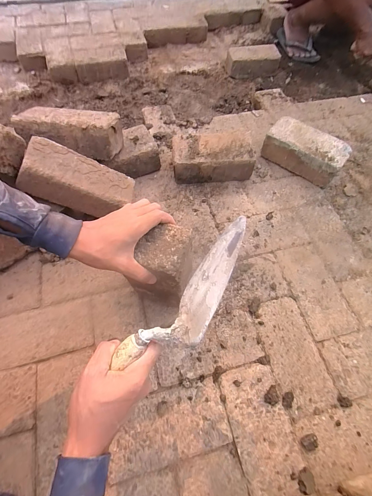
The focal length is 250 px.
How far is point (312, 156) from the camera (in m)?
0.65
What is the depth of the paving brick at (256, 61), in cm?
107.8
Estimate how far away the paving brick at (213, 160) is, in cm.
66.7
